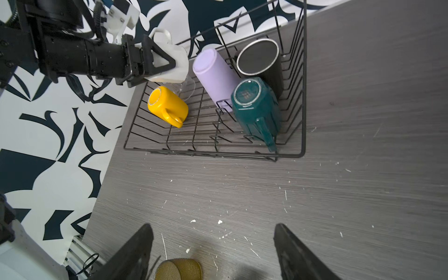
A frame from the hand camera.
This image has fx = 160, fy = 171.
1. Which way, right or left in the image, would the dark-green mug at pixel x=254, y=99 be shoved if the white mug at pixel x=175, y=75 were pushed straight into it?
right
2. From the camera's view, which side of the gripper is the white mug at pixel x=175, y=75 not on, left or right?
right
3. When rendering a z-buffer whose values increase with distance from the camera, which has the larger value, the white mug at pixel x=175, y=75 or the dark-green mug at pixel x=254, y=99?
the white mug
